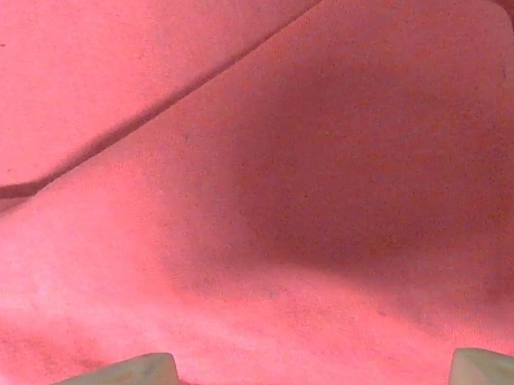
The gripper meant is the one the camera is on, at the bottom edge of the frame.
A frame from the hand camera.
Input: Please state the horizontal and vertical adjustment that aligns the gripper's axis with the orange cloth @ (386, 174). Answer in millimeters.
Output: You'd move 20 millimeters right and 26 millimeters up.
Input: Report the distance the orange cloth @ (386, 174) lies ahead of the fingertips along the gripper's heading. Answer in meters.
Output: I'd say 0.044 meters.
